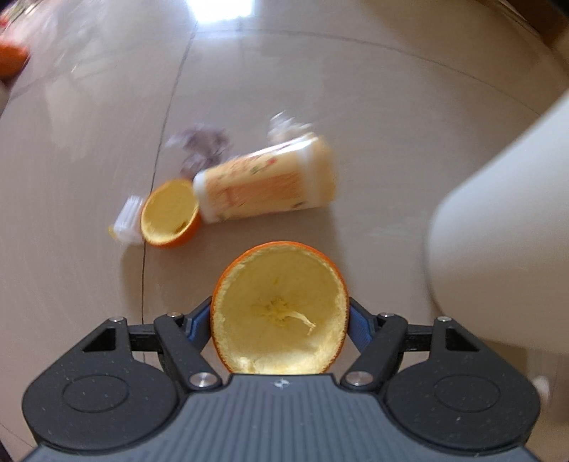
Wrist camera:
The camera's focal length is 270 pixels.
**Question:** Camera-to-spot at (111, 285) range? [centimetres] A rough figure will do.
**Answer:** 28cm, roughly.

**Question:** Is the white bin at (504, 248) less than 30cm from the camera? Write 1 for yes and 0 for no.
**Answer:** 1

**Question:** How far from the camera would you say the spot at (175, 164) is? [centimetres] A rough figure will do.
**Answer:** Estimated at 31cm.

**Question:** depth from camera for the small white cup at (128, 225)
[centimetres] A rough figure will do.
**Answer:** Somewhere near 26cm.

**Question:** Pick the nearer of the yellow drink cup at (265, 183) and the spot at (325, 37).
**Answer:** It looks like the yellow drink cup at (265, 183) is nearer.

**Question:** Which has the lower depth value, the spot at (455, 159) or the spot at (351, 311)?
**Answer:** The spot at (351, 311) is nearer.

